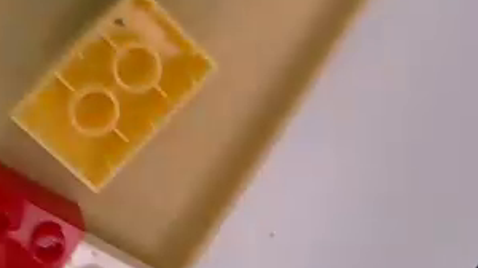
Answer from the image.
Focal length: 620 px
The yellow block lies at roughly 16.8 cm from the camera.
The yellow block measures 3.3 cm across.
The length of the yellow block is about 4.8 cm.
